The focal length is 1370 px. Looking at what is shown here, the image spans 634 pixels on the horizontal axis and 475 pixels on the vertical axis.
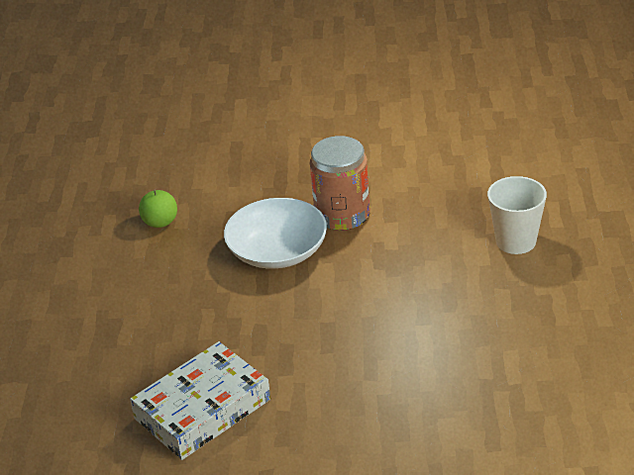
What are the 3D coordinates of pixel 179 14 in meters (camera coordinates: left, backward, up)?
(0.274, -2.741, 0.446)

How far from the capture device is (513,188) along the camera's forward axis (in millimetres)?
2099

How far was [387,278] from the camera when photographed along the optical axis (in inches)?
81.54

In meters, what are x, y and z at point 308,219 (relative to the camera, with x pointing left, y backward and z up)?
(0.013, -2.163, 0.029)

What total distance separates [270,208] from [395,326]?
32.1 centimetres

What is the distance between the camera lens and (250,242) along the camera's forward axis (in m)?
2.15

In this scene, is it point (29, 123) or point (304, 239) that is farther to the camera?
point (29, 123)

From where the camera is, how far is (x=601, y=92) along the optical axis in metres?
2.42

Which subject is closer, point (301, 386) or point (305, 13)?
point (301, 386)

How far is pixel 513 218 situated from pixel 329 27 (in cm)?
77.7

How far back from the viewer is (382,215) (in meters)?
2.19

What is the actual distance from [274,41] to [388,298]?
78.2cm

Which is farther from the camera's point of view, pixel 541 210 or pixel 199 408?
pixel 541 210

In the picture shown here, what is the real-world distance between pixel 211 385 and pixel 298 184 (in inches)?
20.14

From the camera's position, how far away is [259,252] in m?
2.13

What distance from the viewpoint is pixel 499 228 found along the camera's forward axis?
6.785 feet

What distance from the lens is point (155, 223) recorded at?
218.1 centimetres
